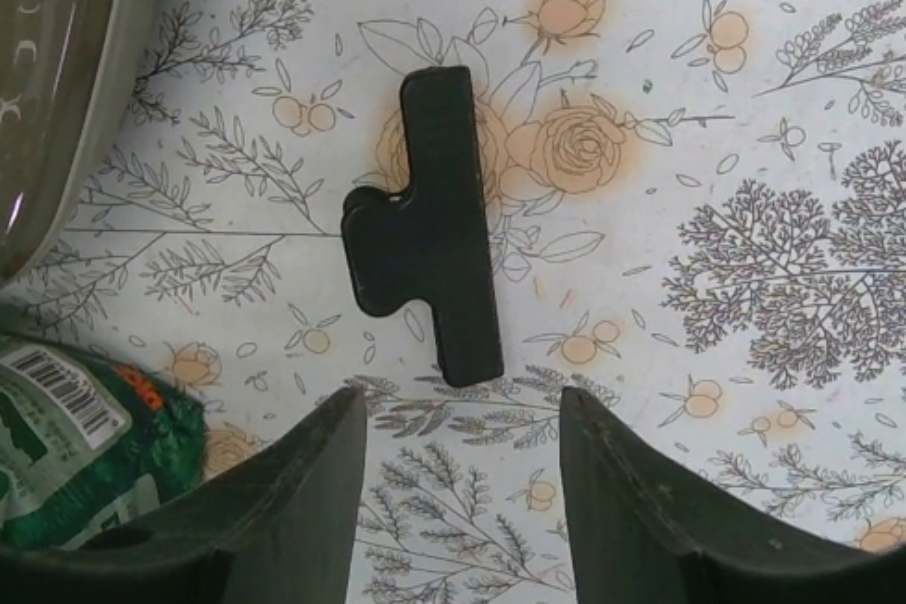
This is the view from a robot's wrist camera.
Along where the gripper points, the separation between its tips and the black clip seen at (432, 221) is 8.0 cm.
The left/right gap between the gripper fingers and the black clip seen at (432, 221) measures 1.0 cm to the left.
